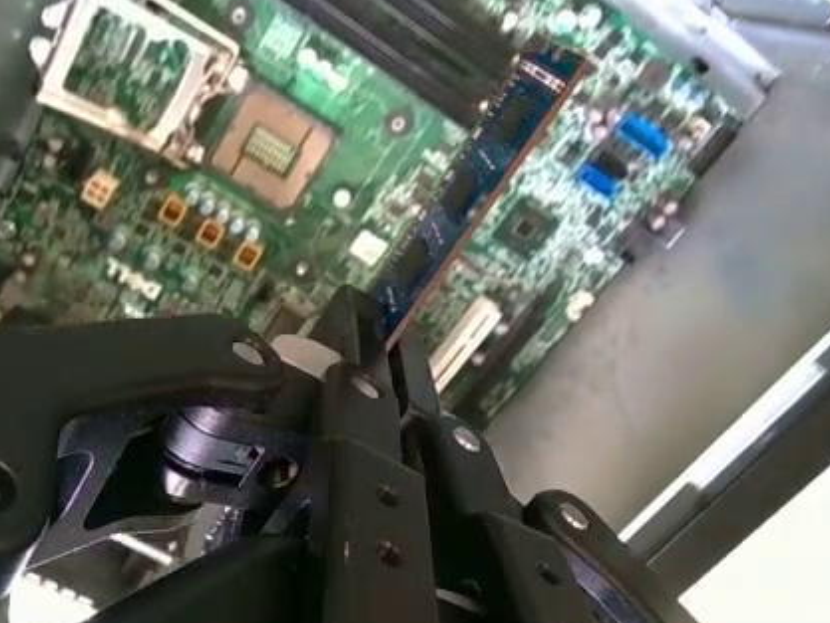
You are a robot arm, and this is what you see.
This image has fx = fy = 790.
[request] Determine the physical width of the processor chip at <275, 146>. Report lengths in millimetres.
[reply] 40 millimeters.
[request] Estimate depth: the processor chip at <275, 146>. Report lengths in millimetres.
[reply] 326 millimeters.
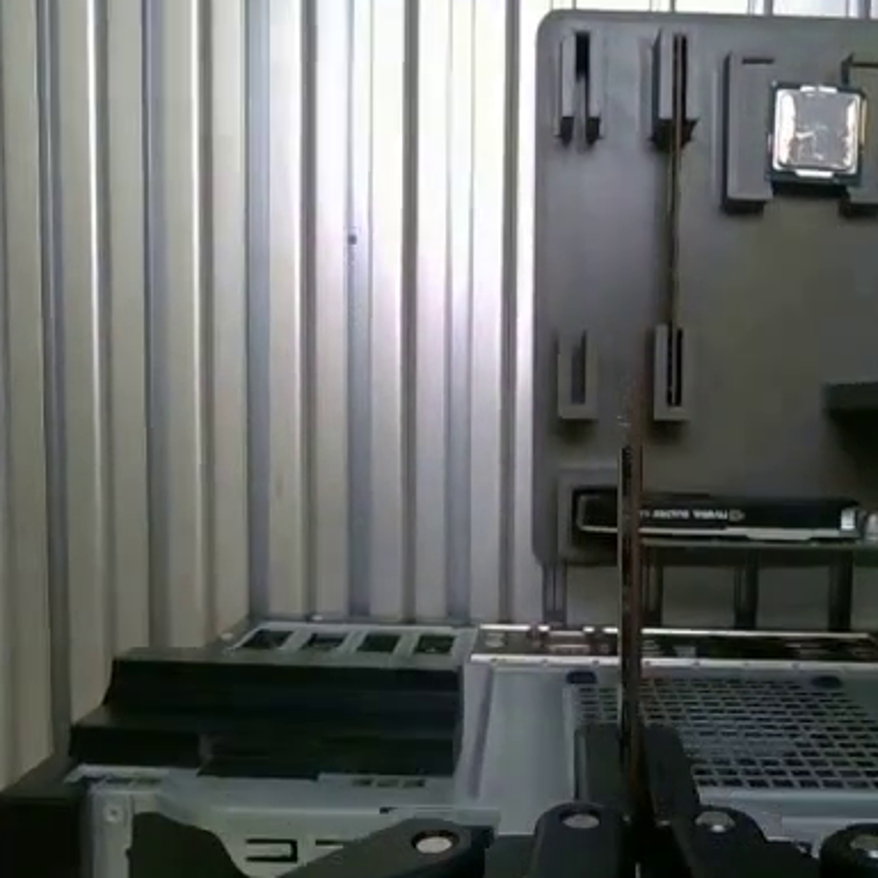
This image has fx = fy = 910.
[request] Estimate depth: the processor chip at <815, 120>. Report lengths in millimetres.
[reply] 337 millimeters.
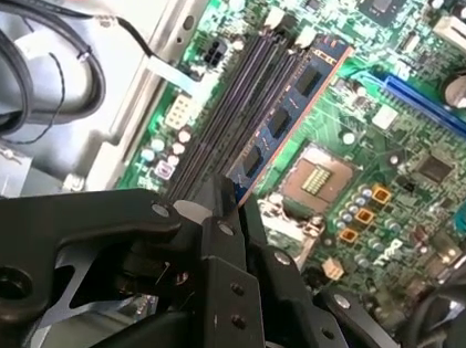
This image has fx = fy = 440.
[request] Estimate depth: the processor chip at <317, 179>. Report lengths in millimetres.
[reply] 300 millimeters.
